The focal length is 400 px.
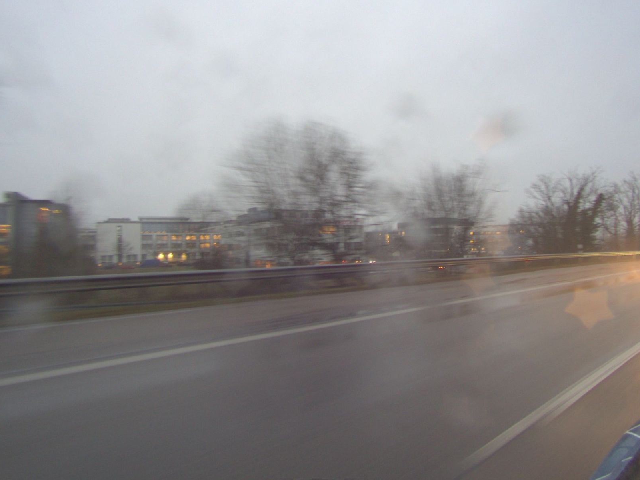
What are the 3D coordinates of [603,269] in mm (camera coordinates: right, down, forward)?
(14468, 1448, 20281)

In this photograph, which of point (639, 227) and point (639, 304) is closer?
point (639, 304)

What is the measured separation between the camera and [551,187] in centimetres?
4064

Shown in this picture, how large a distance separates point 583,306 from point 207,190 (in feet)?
102

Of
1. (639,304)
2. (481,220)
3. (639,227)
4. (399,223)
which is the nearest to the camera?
(639,304)

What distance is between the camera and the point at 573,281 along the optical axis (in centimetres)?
1466

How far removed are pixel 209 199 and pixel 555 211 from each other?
34.7 m

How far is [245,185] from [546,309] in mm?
12958

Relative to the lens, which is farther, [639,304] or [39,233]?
[39,233]

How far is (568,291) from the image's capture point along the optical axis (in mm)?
11596

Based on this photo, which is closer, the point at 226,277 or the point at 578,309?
the point at 578,309

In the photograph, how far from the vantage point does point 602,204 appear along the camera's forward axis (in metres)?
40.0

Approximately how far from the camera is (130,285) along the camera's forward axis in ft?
28.6

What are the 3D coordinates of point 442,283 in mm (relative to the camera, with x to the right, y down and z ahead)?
(4217, 1438, 13680)

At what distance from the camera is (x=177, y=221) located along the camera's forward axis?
3361 cm

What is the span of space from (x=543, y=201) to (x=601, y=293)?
113ft

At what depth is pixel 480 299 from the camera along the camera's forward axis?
9815mm

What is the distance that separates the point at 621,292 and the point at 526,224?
122ft

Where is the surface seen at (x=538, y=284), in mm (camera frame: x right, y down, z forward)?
(7484, 1466, 13618)

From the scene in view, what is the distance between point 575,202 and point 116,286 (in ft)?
152

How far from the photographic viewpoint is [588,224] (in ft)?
132

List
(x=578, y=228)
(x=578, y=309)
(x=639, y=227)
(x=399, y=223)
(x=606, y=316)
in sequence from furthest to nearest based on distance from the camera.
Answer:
1. (x=639, y=227)
2. (x=578, y=228)
3. (x=399, y=223)
4. (x=578, y=309)
5. (x=606, y=316)

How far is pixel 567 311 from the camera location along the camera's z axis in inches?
324
